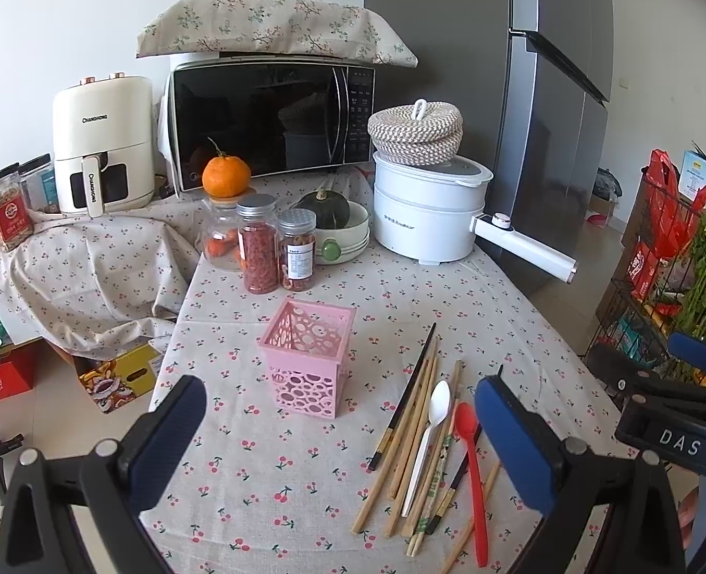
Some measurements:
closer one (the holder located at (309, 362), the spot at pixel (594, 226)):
The holder located at (309, 362)
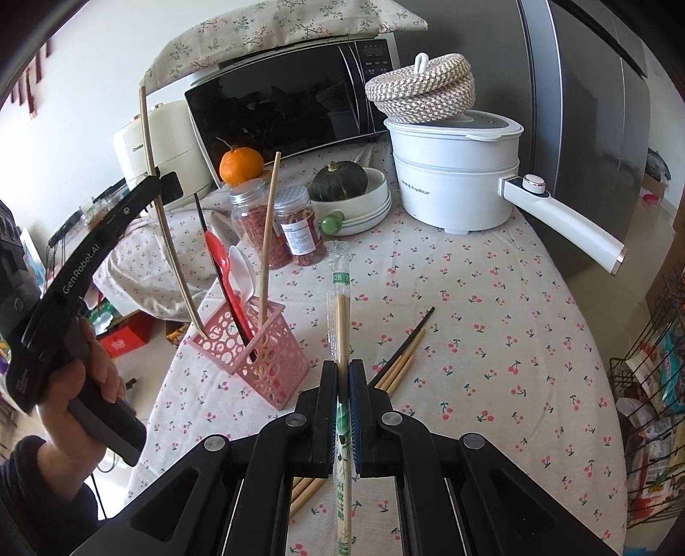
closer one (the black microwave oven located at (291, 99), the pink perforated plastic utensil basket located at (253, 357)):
The pink perforated plastic utensil basket
